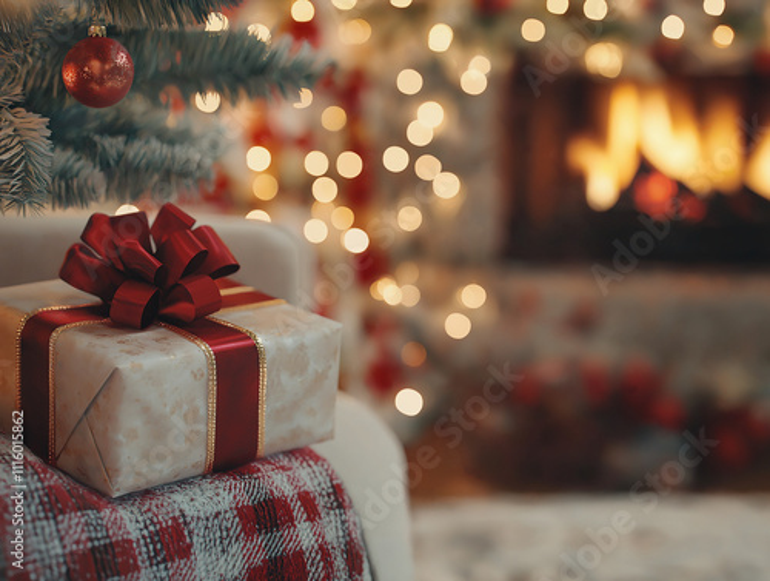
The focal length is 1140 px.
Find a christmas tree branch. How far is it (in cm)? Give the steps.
Position in the image: (182, 65)
Edges: (25, 68), (327, 62)
Size in the image = √((327 − 25)² + (68 − 62)²) = 302 px
Actual size ≈ 27.8 cm
Distance = focal length × actual size ÷ size in the image = 1140 × 27.8 ÷ 302 = 104.9 cm
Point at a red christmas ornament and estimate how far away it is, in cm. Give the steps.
Position in the image: (97, 70)
Edges: (96, 26), (99, 107)
Size in the image = √((99 − 96)² + (107 − 26)²) = 81 px
Actual size ≈ 6.6 cm
Distance = focal length × actual size ÷ size in the image = 1140 × 6.6 ÷ 81 = 92.9 cm
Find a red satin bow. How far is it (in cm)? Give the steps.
Position in the image: (147, 270)
Edges: (65, 258), (234, 272)
Size in the image = √((234 − 65)² + (272 − 258)²) = 170 px
Actual size ≈ 14.5 cm
Distance = focal length × actual size ÷ size in the image = 1140 × 14.5 ÷ 170 = 97.2 cm
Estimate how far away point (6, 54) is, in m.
0.924
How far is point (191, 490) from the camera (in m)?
0.914
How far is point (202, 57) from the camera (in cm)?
104.2
